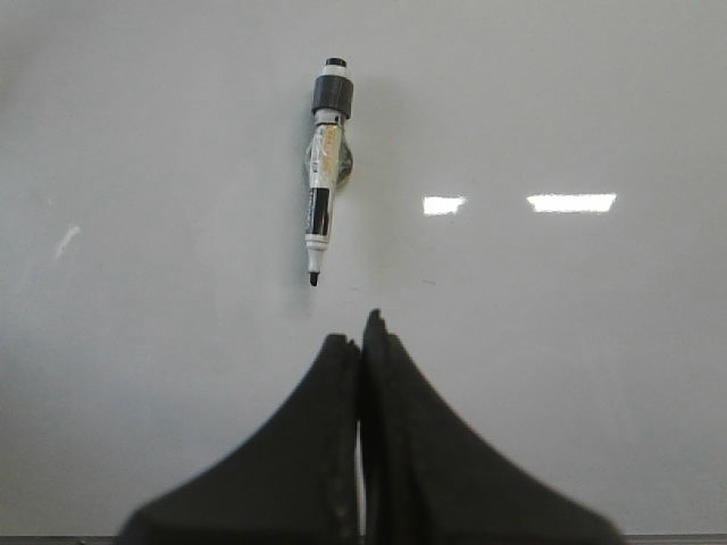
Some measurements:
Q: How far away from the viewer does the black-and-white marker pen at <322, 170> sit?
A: 333 millimeters
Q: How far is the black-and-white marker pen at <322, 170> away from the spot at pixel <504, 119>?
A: 122 millimeters
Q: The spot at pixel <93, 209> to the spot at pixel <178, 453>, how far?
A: 165 millimeters
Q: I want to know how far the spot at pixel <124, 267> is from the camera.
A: 360 millimeters
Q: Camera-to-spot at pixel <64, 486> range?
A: 355 millimeters
